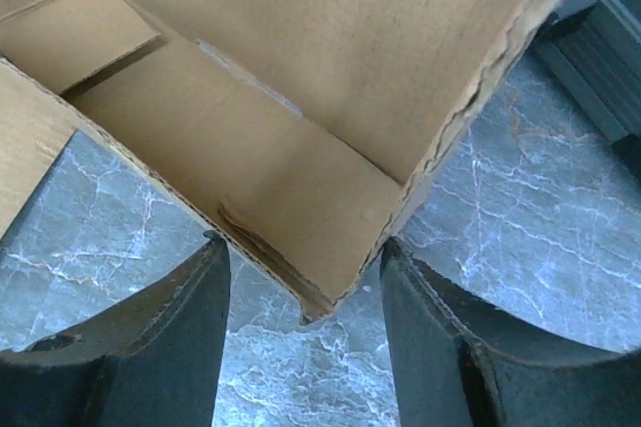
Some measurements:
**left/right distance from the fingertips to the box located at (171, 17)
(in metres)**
Left by 0.059 metres.

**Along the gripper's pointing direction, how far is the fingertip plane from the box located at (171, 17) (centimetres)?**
11.8 centimetres.

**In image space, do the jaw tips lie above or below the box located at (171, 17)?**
Below.

